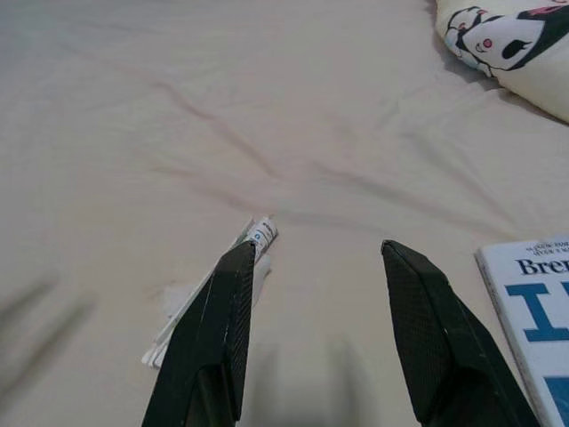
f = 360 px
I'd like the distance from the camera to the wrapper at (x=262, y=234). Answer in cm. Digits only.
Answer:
30.5
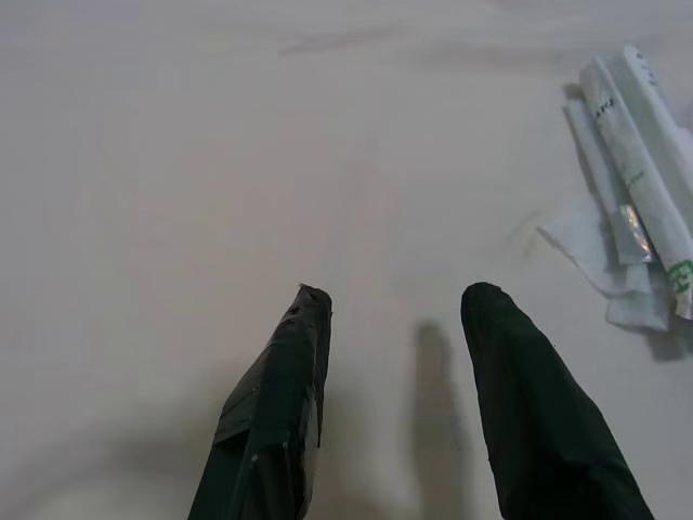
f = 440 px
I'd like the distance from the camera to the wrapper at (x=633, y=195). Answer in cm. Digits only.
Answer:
17.4
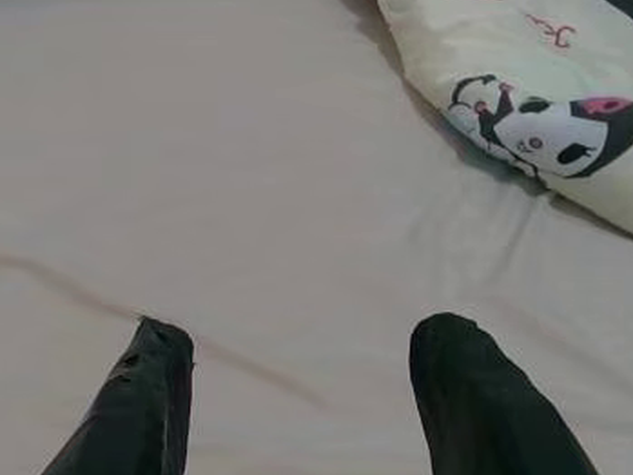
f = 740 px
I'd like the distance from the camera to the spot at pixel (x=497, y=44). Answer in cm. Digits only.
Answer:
73.1
